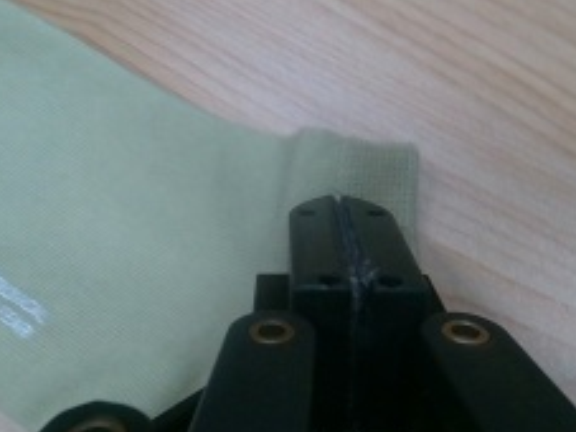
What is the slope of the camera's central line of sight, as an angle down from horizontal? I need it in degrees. 69
